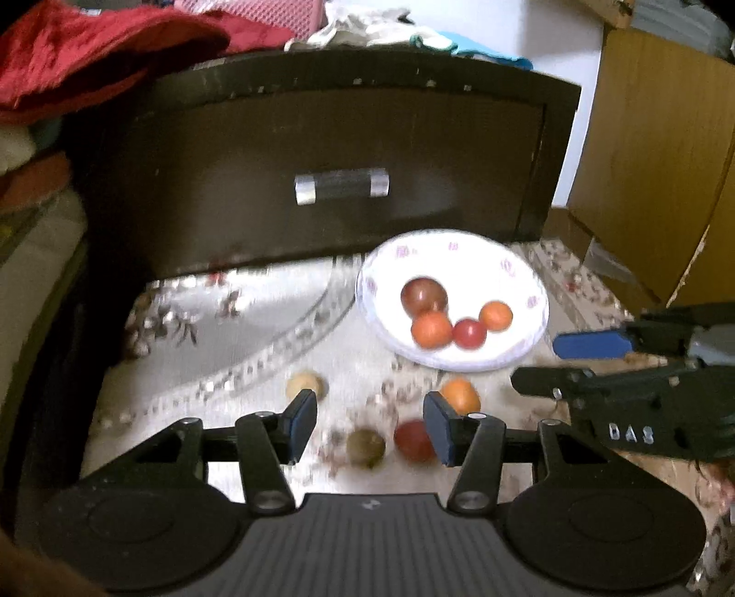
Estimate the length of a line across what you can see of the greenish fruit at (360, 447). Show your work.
Real size ≈ 2.6 cm
Endpoints: (345, 447), (385, 447)
Size in the image = 385 - 345 = 40 px
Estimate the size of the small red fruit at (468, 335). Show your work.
Real size ≈ 2.5 cm
Endpoints: (466, 349), (472, 319)
Size in the image = √((472 - 466)² + (349 - 319)²) = 31 px
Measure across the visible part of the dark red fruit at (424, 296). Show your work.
Real size ≈ 3.9 cm
Endpoints: (401, 302), (445, 291)
Size in the image = √((445 - 401)² + (302 - 291)²) = 45 px
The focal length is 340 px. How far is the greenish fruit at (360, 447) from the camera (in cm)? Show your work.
Distance from the camera = focal length × real size / size in the image = 340 × 2.6 / 40 = 22.1 cm
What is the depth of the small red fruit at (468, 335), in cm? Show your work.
Distance from the camera = focal length × real size / size in the image = 340 × 2.5 / 31 = 27.4 cm
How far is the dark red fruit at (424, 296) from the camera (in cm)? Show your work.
Distance from the camera = focal length × real size / size in the image = 340 × 3.9 / 45 = 29.5 cm
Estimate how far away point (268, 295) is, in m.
0.334
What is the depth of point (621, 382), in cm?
11.4
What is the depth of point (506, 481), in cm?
20.8
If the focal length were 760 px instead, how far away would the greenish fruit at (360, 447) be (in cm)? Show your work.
Distance from the camera = focal length × real size / size in the image = 760 × 2.6 / 40 = 49.4 cm
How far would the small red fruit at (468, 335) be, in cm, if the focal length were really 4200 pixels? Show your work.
Distance from the camera = focal length × real size / size in the image = 4200 × 2.5 / 31 = 338.7 cm
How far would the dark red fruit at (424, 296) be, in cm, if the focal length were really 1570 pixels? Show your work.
Distance from the camera = focal length × real size / size in the image = 1570 × 3.9 / 45 = 136.1 cm
